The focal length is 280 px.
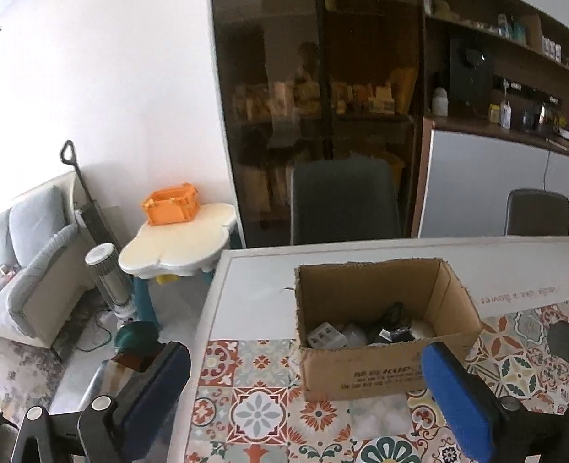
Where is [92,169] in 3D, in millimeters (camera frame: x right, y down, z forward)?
(-1289, -452, 1543)

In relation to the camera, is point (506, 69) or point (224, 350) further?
point (506, 69)

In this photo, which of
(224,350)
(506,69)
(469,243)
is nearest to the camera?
(224,350)

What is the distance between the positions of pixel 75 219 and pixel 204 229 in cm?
100.0

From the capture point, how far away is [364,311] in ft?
1.46

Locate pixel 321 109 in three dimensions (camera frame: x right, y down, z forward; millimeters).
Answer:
(146, -524, 1116)

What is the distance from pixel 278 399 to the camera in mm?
372

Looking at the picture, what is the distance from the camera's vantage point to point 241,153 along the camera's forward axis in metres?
1.22

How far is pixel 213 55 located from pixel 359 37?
0.66 m

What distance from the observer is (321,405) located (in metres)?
0.36

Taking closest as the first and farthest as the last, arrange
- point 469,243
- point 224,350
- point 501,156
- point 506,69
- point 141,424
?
point 141,424 → point 224,350 → point 469,243 → point 501,156 → point 506,69

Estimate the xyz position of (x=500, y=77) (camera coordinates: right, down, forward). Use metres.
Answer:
(1.180, -0.931, 1.065)

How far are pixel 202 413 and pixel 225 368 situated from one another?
0.303 ft

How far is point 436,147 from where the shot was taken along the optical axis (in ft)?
3.21

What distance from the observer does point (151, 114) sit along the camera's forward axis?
4.547ft

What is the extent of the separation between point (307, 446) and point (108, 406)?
347 mm

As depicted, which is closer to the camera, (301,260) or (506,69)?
(301,260)

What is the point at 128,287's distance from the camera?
138.8 cm

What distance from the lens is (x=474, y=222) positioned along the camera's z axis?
1.12m

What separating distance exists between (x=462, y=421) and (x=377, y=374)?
279mm

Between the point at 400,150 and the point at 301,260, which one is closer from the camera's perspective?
the point at 301,260

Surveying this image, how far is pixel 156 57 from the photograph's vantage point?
1.22 metres

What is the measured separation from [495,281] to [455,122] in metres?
0.79
